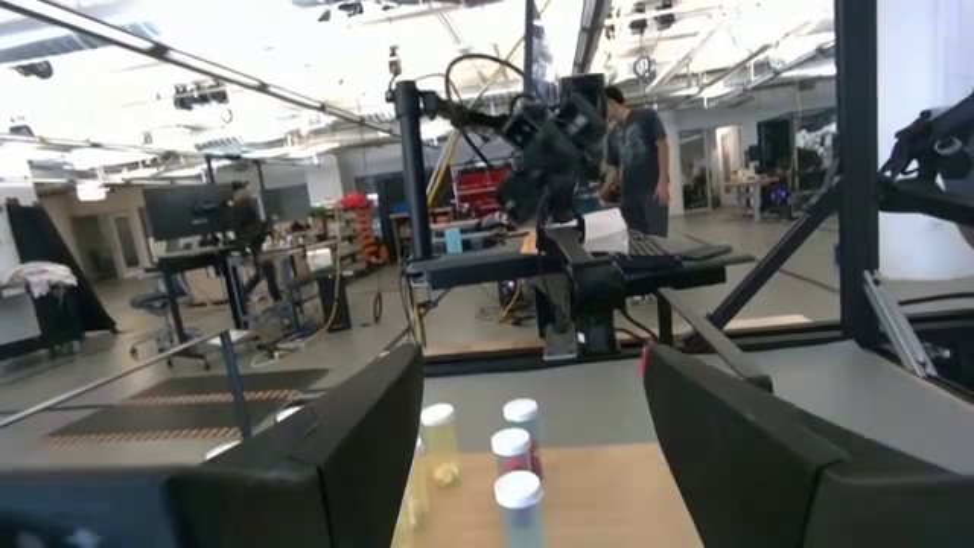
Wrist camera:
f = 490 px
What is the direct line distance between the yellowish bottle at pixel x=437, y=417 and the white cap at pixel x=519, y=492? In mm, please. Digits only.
127
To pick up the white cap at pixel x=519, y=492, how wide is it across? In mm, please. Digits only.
25
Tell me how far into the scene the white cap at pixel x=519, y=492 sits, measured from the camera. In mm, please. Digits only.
256
